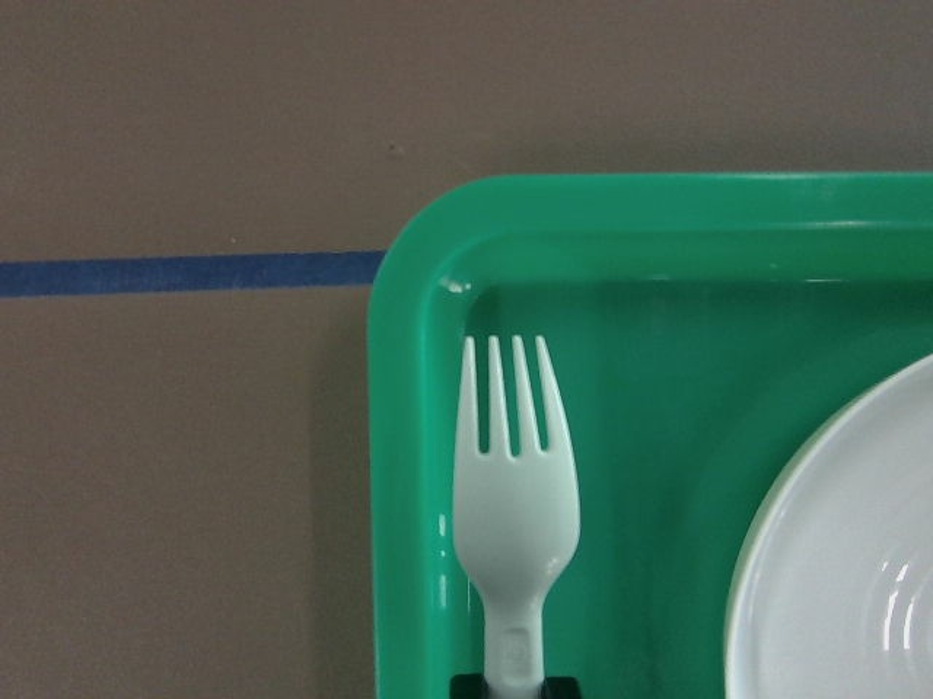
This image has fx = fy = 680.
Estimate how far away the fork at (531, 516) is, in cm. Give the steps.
True span ≈ 2.6 cm
Edges: (452, 516), (579, 516)
Span in the image = 579 - 452 = 127 px
Distance = focal length · true span / span in the image = 680 · 2.6 / 127 = 13.9 cm
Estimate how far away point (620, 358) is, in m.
0.198
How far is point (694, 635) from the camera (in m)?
0.200
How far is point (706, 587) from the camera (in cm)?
20.0
